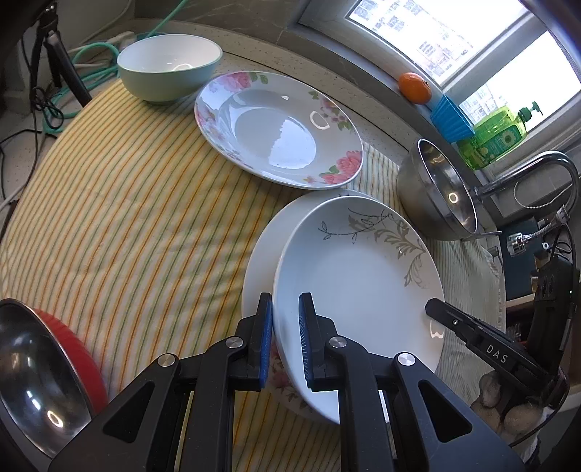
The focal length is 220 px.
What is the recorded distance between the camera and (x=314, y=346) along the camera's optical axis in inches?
3.00

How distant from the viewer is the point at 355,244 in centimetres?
18.6

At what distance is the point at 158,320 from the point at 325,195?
0.524 ft

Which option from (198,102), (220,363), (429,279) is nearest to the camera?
(220,363)

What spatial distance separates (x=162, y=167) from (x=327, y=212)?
141 millimetres

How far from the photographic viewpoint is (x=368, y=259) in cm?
19.0

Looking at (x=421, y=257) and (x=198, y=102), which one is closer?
(x=198, y=102)

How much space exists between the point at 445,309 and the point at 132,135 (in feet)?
1.102

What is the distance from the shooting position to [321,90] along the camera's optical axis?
0.354 meters

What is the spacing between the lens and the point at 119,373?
0.103m

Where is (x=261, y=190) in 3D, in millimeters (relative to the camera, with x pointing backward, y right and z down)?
(-189, -21, -44)

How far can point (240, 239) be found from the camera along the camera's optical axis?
17.1 cm

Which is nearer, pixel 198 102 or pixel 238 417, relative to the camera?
pixel 238 417

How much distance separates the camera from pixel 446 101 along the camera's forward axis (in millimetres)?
304

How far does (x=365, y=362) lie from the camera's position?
0.065 metres

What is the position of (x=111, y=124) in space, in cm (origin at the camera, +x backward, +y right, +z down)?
(-14.9, -17.5, -11.7)

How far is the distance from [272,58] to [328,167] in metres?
0.293

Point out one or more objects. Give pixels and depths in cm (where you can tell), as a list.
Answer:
- striped cloth (127,217): 14.0 cm
- rose-patterned plate (279,127): 22.6 cm
- mint bowl (168,67): 16.3 cm
- red-sided steel bowl (36,370)
